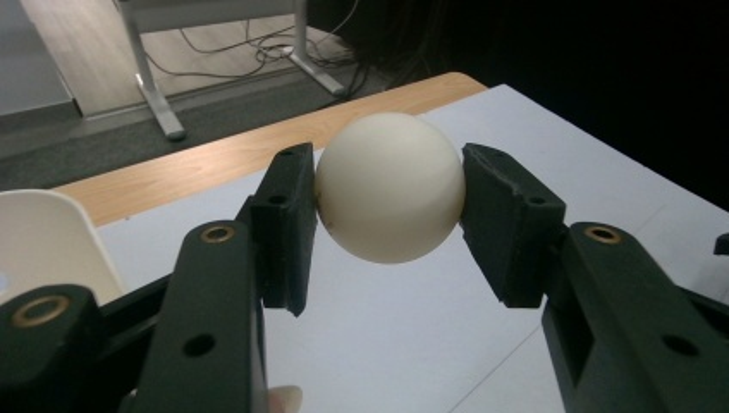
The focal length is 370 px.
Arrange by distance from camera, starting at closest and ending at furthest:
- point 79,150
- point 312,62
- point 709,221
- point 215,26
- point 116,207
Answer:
point 116,207 → point 709,221 → point 79,150 → point 312,62 → point 215,26

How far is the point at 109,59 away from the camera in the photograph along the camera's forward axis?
73.77 inches

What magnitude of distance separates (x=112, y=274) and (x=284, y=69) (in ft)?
6.738

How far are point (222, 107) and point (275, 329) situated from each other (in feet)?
5.303

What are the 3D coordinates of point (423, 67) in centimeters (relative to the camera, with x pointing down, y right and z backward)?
(-60.1, 25.8, -161.7)

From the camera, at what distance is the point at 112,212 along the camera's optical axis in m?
0.380

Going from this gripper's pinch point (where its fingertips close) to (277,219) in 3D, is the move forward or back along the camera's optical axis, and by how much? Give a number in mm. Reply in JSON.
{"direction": "back", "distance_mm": 29}

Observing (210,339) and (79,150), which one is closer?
(210,339)

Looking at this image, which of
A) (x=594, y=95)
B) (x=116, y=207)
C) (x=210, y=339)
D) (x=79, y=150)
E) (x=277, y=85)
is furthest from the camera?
(x=277, y=85)

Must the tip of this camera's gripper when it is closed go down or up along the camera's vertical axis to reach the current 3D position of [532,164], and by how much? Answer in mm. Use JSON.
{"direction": "up", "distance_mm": 51}

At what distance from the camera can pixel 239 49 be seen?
2.128m

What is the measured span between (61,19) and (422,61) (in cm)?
209.3

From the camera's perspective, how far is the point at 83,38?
1994 mm

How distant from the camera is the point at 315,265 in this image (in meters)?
0.340

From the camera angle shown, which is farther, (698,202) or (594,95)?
(594,95)

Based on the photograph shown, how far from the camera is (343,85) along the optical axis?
6.436ft

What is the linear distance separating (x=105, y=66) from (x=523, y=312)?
2205 mm

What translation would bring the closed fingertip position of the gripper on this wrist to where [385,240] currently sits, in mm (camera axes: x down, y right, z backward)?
(14, 1, 7)

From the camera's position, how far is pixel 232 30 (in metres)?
2.295

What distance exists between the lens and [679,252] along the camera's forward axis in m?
0.413

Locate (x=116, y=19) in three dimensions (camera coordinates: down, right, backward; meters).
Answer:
(-1.110, -1.476, -2.198)

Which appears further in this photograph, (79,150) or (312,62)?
(312,62)

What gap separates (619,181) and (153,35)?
2.431 metres

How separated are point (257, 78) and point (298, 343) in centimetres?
188.2

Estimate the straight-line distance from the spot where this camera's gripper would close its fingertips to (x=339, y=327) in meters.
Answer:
0.221

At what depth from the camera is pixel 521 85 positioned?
140.7 centimetres

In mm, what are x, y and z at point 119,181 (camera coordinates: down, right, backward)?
(-28, -271, -410)
